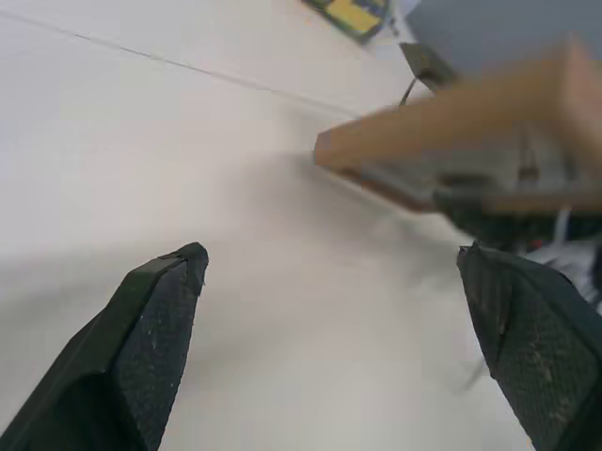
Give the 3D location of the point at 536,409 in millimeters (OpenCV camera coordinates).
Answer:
(43, 34, 68)

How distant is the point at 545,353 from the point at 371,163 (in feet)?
0.57

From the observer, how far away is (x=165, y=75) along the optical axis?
24.2 cm

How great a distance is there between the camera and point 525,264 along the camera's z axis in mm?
77

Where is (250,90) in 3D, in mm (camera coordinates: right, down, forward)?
(-40, -108, 293)

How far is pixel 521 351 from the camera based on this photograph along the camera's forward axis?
0.07 meters

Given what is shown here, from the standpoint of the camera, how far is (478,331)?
91 millimetres

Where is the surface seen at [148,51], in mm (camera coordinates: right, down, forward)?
(-100, -116, 241)

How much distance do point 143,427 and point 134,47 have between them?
241mm

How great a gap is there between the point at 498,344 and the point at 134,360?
7.3 centimetres

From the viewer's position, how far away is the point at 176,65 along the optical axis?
0.25m

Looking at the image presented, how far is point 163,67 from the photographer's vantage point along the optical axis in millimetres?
244

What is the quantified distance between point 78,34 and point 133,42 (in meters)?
0.03

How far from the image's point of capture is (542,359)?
0.07m

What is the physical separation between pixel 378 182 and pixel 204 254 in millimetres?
186

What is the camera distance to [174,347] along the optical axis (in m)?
0.08

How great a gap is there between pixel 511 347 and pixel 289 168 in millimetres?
223

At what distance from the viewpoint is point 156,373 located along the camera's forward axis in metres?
0.07
